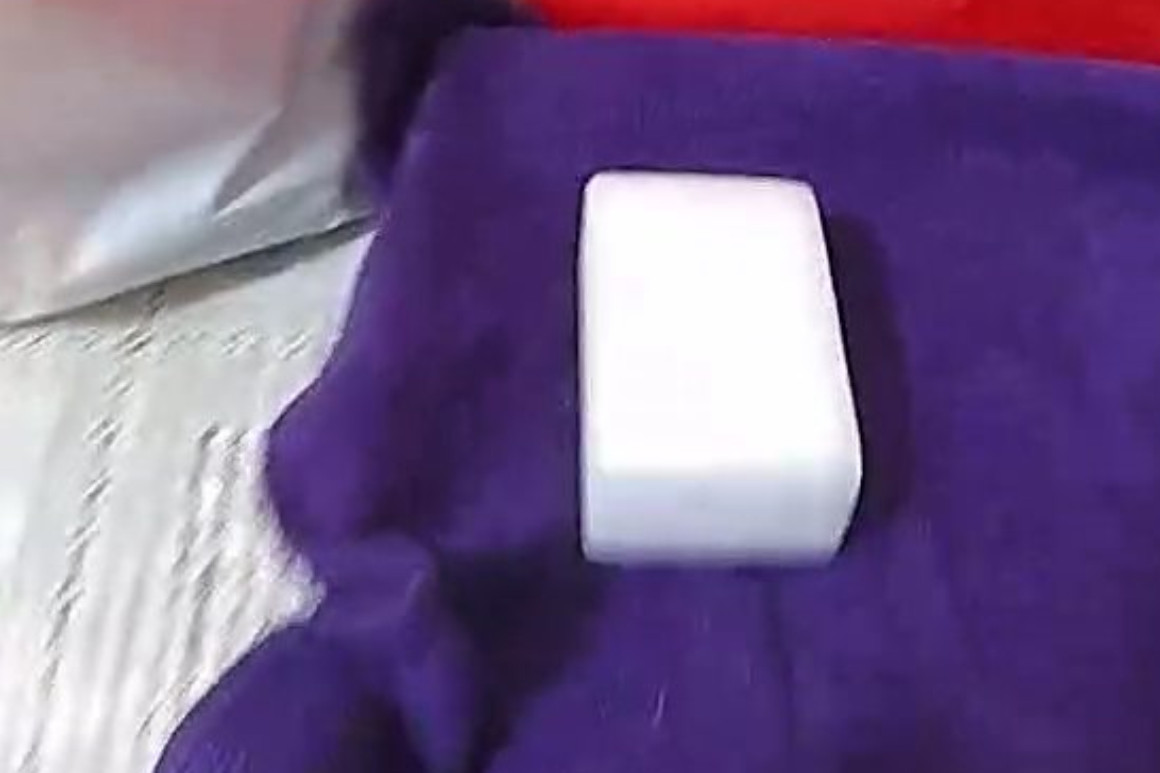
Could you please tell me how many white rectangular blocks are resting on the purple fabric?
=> There is one white rectangular block on the purple fabric.
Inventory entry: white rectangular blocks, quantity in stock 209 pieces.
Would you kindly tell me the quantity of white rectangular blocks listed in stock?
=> The inventory entry lists 209 pieces in stock.
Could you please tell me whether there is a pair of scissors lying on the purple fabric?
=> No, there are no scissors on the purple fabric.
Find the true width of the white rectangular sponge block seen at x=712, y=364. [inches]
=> about 2.0 inches
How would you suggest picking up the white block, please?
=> Grip opposite sides gently and lift straight up.
